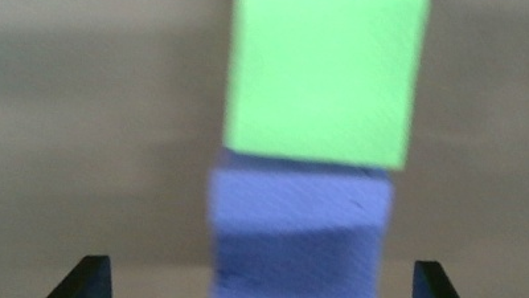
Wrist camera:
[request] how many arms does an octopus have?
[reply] Eight arms
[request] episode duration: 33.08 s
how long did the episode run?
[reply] The episode ran for 33.08 s.
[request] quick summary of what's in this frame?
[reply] A blurry close-up of a bright green block and a blue-purple block against a grey-brown background, with dark gripper tips at the bottom corners.
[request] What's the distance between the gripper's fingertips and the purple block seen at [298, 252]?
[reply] It's 1.6 centimeters.
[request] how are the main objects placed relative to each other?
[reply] The green block is right next to the blue-purple one, above it in the frame.
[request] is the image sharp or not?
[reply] No, it's noticeably blurry.
